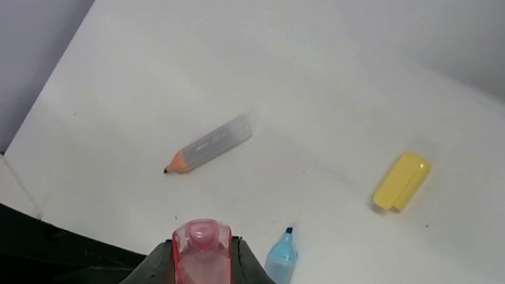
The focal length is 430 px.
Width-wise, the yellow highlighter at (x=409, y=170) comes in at 0.021 meters.
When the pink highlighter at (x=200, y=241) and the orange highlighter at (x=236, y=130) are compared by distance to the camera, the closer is the pink highlighter.
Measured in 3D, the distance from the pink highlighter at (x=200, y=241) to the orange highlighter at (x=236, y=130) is 0.267 meters.
